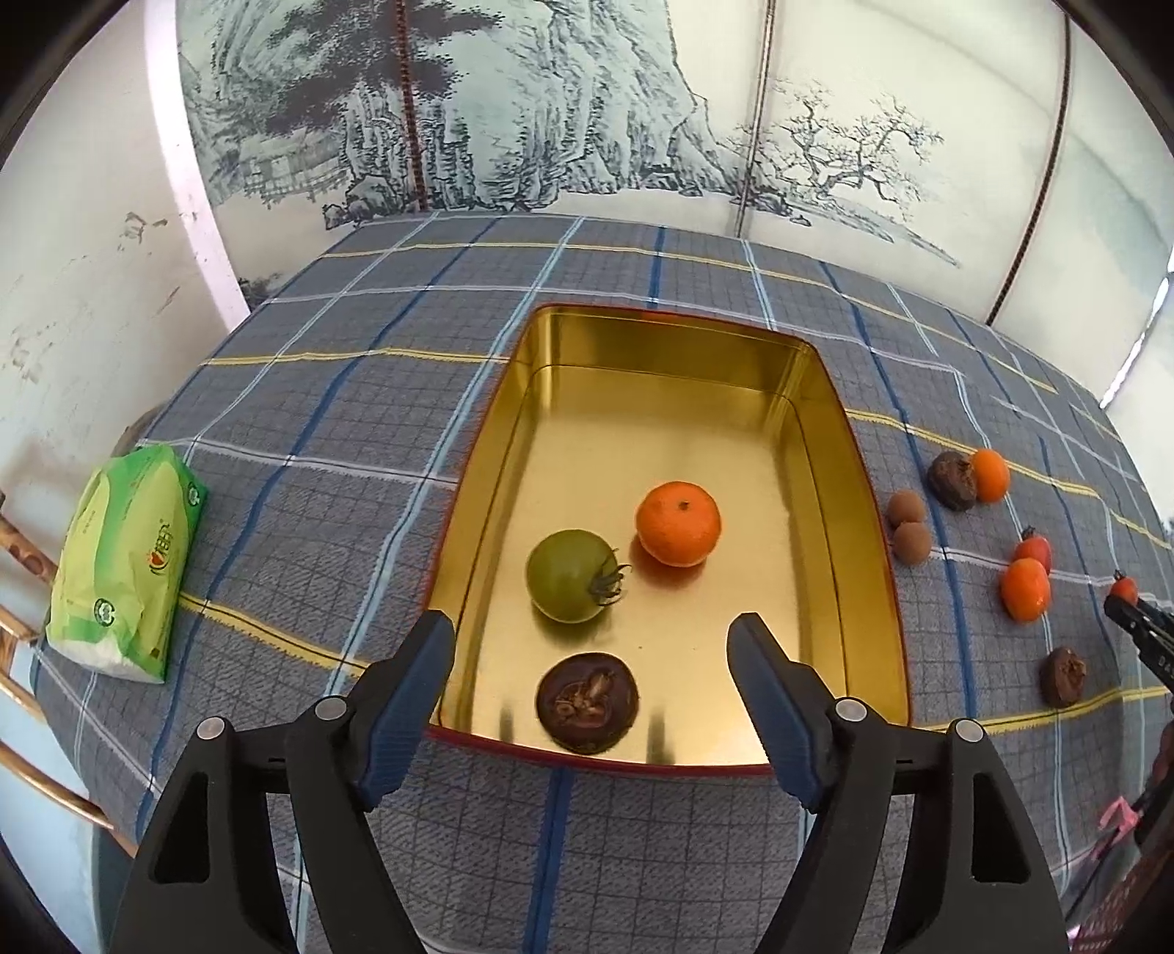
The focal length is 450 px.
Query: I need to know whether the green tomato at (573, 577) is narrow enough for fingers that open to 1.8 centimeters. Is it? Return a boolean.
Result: False
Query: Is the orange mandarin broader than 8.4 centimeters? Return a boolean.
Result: False
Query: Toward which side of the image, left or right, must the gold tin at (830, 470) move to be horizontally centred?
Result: Left
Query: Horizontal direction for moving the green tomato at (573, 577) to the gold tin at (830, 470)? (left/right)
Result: Right
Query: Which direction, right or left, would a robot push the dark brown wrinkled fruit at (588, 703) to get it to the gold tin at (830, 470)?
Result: Right
